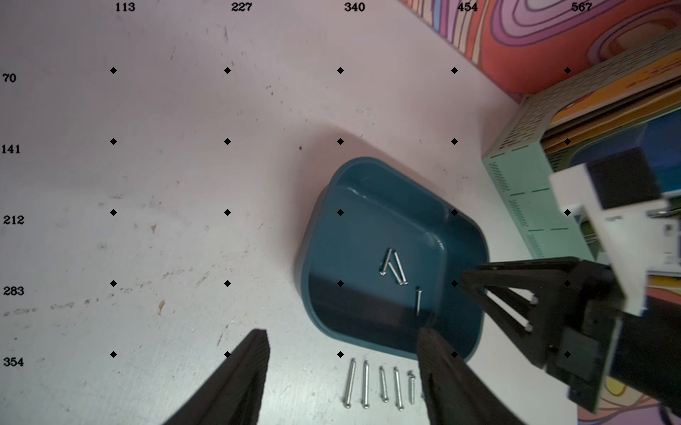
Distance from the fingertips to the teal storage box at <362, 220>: 21.1 cm.
